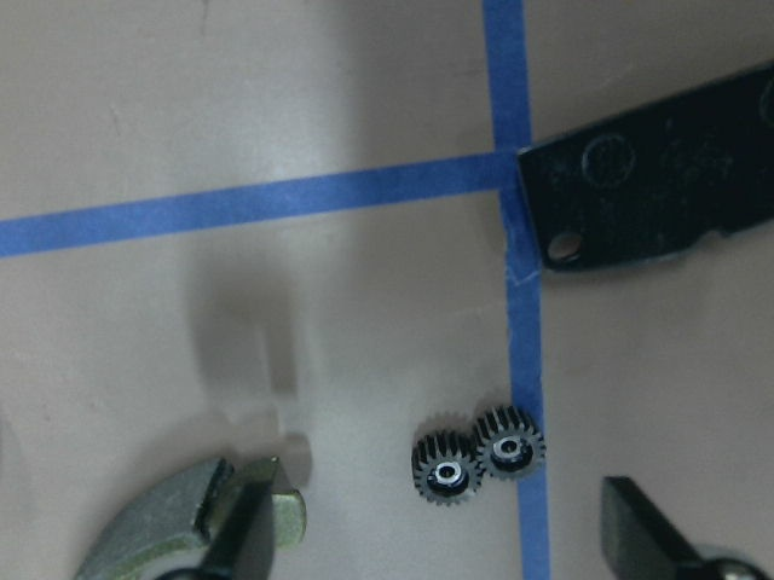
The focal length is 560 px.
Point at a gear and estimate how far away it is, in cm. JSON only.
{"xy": [506, 435], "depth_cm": 16.8}
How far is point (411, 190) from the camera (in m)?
0.151
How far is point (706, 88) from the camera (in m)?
0.135
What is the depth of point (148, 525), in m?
0.162
